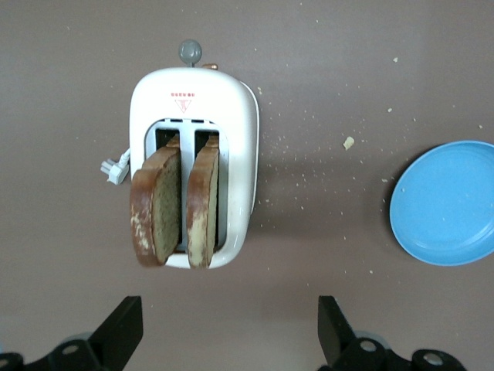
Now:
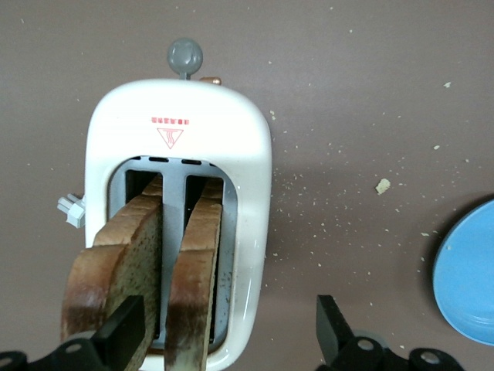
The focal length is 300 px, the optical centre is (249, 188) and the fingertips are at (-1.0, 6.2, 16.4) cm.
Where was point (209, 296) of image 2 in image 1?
[210, 192]
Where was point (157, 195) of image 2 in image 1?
[176, 146]
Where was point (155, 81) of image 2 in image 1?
[170, 69]
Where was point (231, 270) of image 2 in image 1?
[227, 193]
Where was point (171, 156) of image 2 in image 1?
[184, 118]
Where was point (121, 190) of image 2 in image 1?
[153, 142]
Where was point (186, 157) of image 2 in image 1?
[194, 118]
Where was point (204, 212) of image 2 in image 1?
[207, 152]
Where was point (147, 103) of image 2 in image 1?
[167, 84]
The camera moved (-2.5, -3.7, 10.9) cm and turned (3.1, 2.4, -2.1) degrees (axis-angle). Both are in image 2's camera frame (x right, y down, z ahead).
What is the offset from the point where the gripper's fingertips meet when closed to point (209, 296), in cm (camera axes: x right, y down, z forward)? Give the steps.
Same point in image 1: (210, 192)
Lens distortion: small
With the camera's turn undone = (210, 192) rotated by (-3.1, -2.4, 2.1) degrees = (197, 207)
Disparity in y = 207 - 296 = -89 px
Pixels from centre = 207 - 188 = 19 px
Depth = (focal length * move down - pixels from centre * move ahead) / disparity = (300 * (-3.7) - 19 * 10.9) / (-89) = (-1110 - 207.1) / (-89) = -1317.1 / (-89) = 14.8 cm
Right of the camera = (x - centre x) * depth / focal length = (209 - 249) * 14.8 / 300 = -2.0 cm
Down from the camera = (y - centre y) * depth / focal length = (296 - 188) * 14.8 / 300 = 5.3 cm
Offset = (right, down, depth) - fingertips = (-2.0, 5.3, 14.8) - (-1.0, 6.2, 16.4) = (-1.0, -0.9, -1.6) cm
Between the fingers? maybe
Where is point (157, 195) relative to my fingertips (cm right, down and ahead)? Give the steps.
Same point in image 1: (176, 146)
Lens distortion: small
With the camera's turn undone = (176, 146) rotated by (-3.1, -2.4, 2.1) degrees = (164, 159)
Disparity in y = 159 - 195 = -36 px
Pixels from centre = 159 - 188 = -29 px
Depth = (focal length * move down - pixels from centre * move ahead) / disparity = (300 * (-3.7) - (-29) * 10.9) / (-36) = (-1110 - (-316.1)) / (-36) = -793.9 / (-36) = 22.1 cm
Right of the camera = (x - centre x) * depth / focal length = (157 - 249) * 22.1 / 300 = -6.8 cm
Down from the camera = (y - centre y) * depth / focal length = (195 - 188) * 22.1 / 300 = 0.5 cm
Offset = (right, down, depth) - fingertips = (-6.8, 0.5, 22.1) - (-1.0, 6.2, 16.4) = (-5.8, -5.7, 5.7) cm
Between the fingers? no
